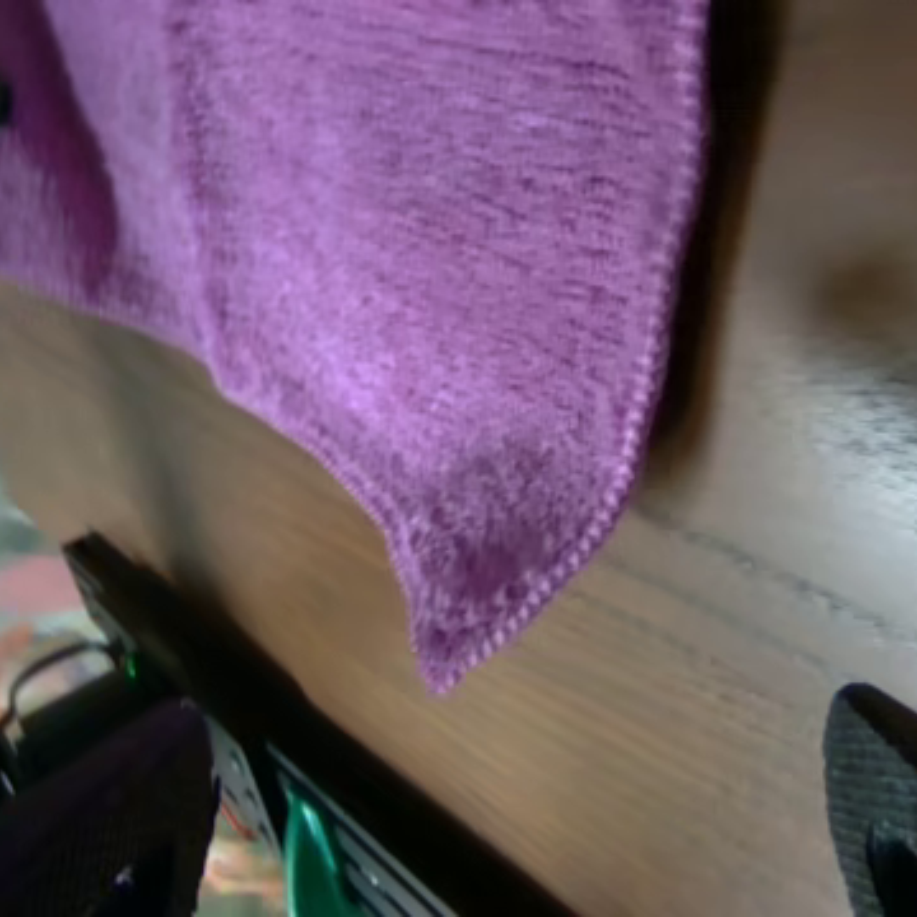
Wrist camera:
Determine the displacement, expressed in the gripper frame, that brings the fingertips to the purple cloth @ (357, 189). Round it. Answer in a sentence.
It needs 1 inch left, 2 inches up and 4 inches forward.
